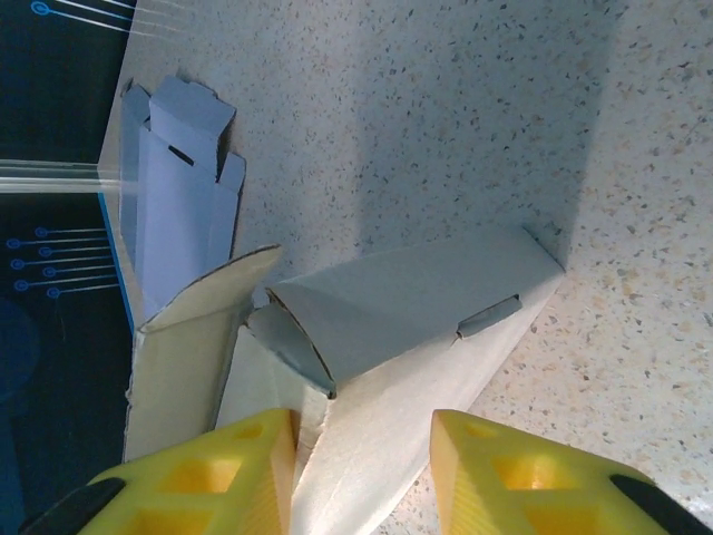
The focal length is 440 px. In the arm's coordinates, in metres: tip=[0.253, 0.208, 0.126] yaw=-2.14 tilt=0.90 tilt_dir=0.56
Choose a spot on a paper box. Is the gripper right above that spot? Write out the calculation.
Paper box: at (377, 340)
Going straight down, the gripper lands at: (364, 434)
Error right in the picture ≈ -0.002 m
Error up in the picture ≈ 0.019 m
Picture right, in the arm's axes = (cos(yaw), sin(yaw)) = (cos(-2.14), sin(-2.14)) = (-0.539, -0.842)
Picture up, in the arm's axes = (-sin(yaw), cos(yaw)) = (0.842, -0.539)
Move = error right × picture right + error up × picture up = -0.002 × (-0.539, -0.842) + 0.019 × (0.842, -0.539) = (0.017, -0.009) m
Target = tip + move = (0.253, 0.208) + (0.017, -0.009) = (0.270, 0.199) m
Length of the move = √(0.017² + (-0.009)²) = 0.019 m
Lined up (within 0.02 m)? 0.019 < 0.02, so yes
